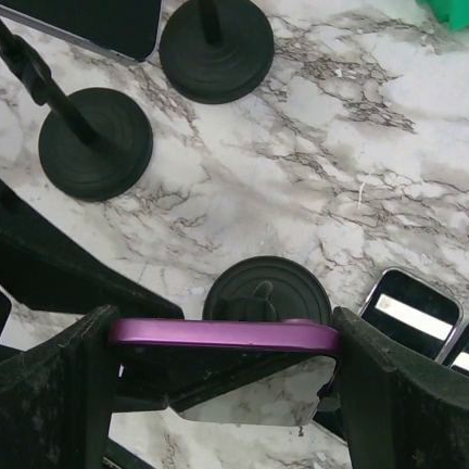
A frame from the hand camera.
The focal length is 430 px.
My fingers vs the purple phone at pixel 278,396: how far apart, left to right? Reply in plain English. Probably 2.0 centimeters to the right.
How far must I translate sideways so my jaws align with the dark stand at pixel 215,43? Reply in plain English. About 1.7 centimeters to the left.
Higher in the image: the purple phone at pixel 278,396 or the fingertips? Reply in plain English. The fingertips are higher in the image.
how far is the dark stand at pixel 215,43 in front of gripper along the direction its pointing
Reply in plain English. 33.2 centimeters along the approach axis.
